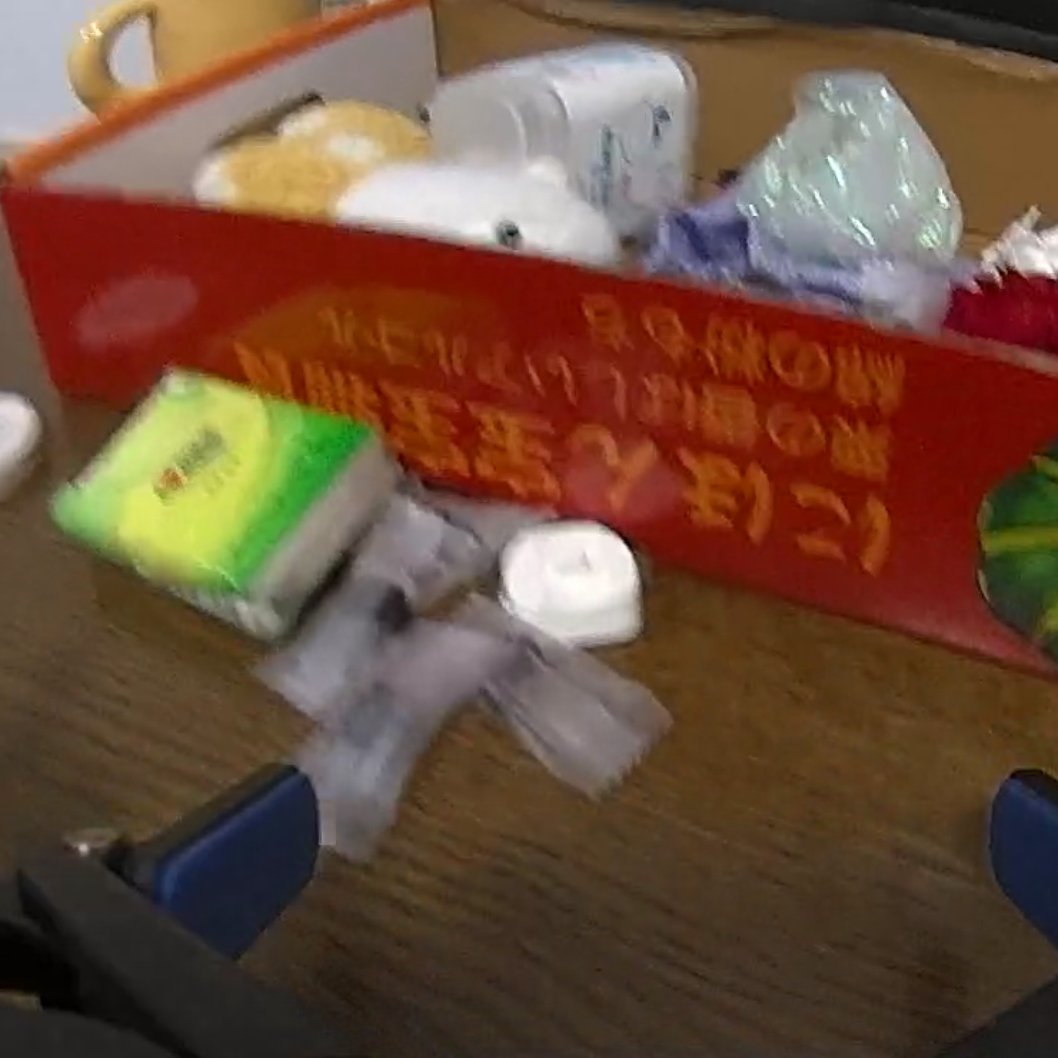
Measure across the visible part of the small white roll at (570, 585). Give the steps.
Actual size ≈ 3.0 cm
Opposite edges: (495, 585), (644, 585)
Apparent size = 644 - 495 = 149 px
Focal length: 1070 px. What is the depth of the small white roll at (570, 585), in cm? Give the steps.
Depth = focal length × actual size / apparent size = 1070 × 3.0 / 149 = 21.5 cm
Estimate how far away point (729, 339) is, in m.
0.183
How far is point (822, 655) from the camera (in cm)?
21.0
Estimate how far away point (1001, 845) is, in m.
0.131
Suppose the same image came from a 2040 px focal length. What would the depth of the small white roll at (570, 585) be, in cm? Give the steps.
Depth = focal length × actual size / apparent size = 2040 × 3.0 / 149 = 41.1 cm
